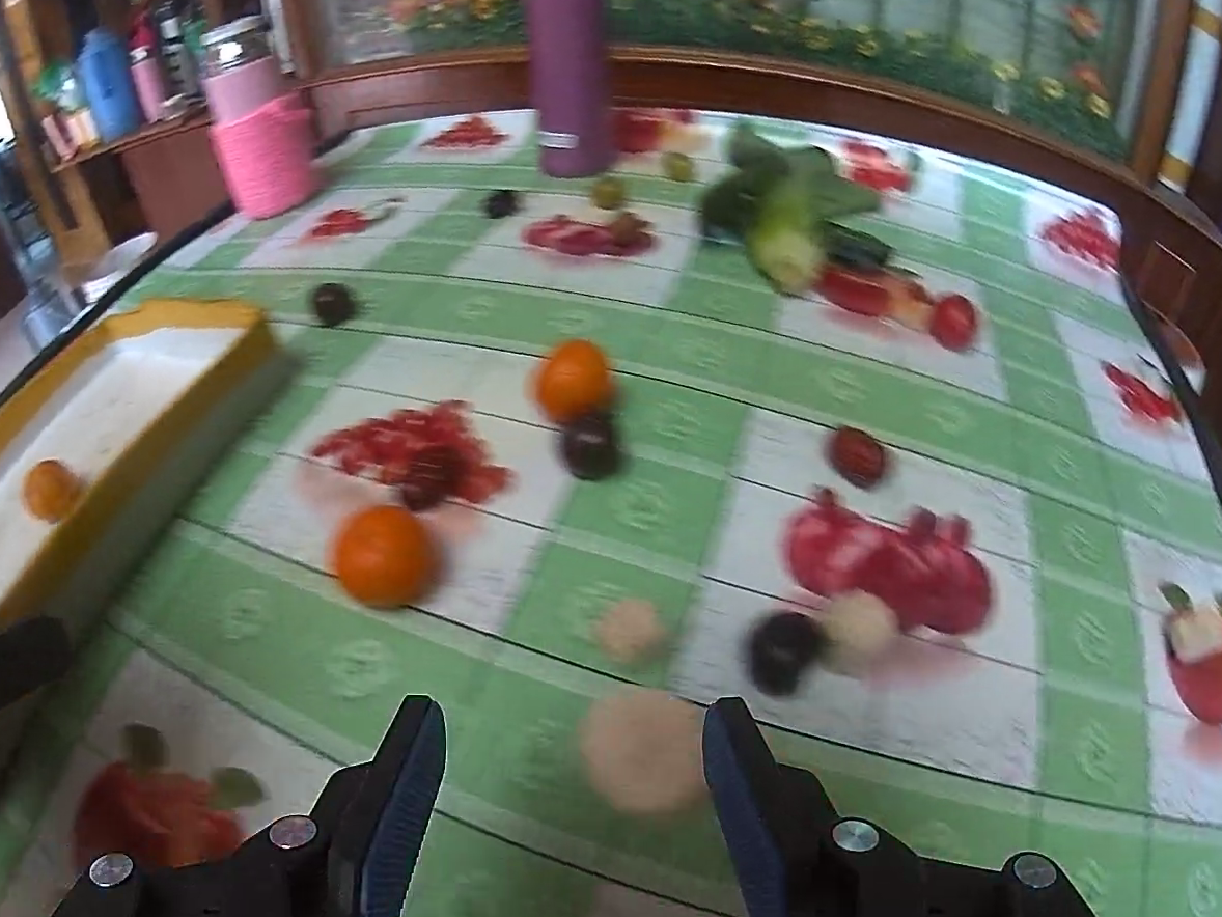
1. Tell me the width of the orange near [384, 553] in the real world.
About 35 mm, judging by the image.
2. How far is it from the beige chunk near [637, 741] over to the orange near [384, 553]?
99 mm or so.
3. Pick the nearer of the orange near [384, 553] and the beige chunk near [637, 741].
Pretty sure it's the beige chunk.
